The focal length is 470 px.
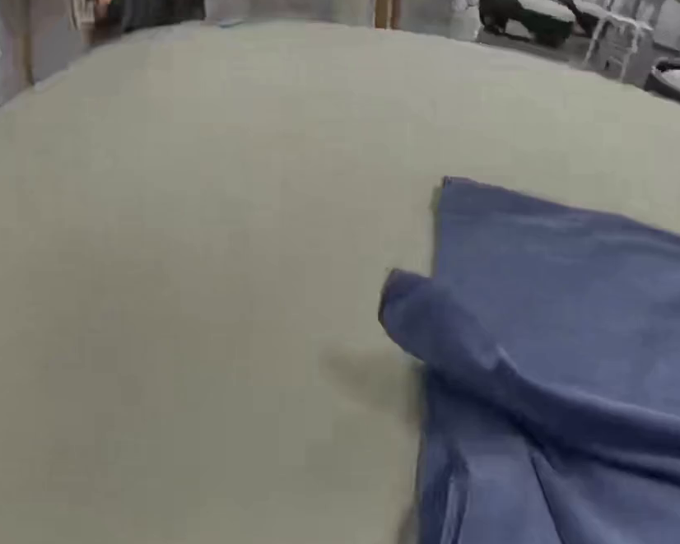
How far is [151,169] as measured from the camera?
0.384 meters

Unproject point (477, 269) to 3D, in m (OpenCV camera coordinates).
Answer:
(0.077, -0.003, 0.261)

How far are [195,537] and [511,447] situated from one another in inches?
5.12

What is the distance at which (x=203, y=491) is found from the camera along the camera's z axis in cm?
16.5

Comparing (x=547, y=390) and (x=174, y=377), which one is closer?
(x=547, y=390)

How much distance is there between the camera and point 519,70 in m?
0.683

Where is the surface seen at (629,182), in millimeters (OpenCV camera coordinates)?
(262, -99, 383)

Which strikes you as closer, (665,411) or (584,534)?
(584,534)

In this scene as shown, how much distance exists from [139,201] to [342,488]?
272 mm

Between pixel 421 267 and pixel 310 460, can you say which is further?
pixel 421 267

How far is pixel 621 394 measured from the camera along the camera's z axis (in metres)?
0.187

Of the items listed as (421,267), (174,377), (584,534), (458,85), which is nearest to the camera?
(584,534)

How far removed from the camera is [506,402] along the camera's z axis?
17.4 centimetres

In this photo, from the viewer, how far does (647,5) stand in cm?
281.9

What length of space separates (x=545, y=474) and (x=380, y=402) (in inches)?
2.99

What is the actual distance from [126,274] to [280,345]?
0.393 feet

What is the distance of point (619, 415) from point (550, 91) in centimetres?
57.6

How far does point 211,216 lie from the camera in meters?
0.317

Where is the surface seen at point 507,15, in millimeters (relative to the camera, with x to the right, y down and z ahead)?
(1067, -1951, 3036)

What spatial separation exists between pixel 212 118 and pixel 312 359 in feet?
1.118

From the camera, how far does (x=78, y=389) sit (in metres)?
0.209

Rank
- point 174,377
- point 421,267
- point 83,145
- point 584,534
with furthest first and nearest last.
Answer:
1. point 83,145
2. point 421,267
3. point 174,377
4. point 584,534

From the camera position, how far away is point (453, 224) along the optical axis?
29.8cm
